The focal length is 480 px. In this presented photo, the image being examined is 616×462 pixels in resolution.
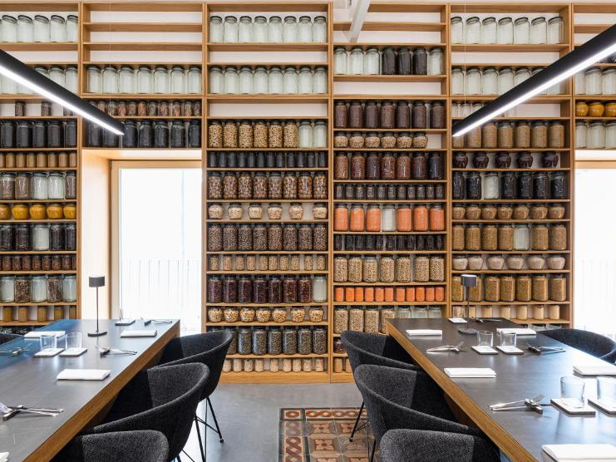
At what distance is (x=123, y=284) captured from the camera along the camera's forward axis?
16.7 ft

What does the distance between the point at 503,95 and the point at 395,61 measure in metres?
1.81

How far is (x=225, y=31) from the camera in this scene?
4468 millimetres

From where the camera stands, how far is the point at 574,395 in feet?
6.32

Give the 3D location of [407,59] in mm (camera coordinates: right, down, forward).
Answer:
(934, -1615, 4533)

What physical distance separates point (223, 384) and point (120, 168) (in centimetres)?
248

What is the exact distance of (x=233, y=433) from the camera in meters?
3.37

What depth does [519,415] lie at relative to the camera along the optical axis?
1819 millimetres

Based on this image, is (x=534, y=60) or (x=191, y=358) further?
(x=534, y=60)

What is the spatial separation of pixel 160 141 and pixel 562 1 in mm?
4038

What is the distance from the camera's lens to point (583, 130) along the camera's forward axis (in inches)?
182

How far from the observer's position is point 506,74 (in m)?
4.61

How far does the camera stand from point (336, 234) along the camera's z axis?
179 inches

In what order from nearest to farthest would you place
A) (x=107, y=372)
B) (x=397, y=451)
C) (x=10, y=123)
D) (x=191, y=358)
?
(x=397, y=451)
(x=107, y=372)
(x=191, y=358)
(x=10, y=123)

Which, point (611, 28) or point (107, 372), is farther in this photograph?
point (107, 372)

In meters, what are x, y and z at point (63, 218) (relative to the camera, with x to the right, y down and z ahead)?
(-2.27, -0.11, 4.40)

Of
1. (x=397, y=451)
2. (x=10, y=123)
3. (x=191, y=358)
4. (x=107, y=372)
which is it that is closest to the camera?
(x=397, y=451)

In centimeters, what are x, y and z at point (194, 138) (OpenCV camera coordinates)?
(-106, -87, 446)

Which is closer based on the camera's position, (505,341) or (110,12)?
(505,341)

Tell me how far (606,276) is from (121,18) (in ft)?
18.5

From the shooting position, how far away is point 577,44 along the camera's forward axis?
4.74m

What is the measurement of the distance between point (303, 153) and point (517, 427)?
3256 millimetres

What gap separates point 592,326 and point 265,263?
143 inches
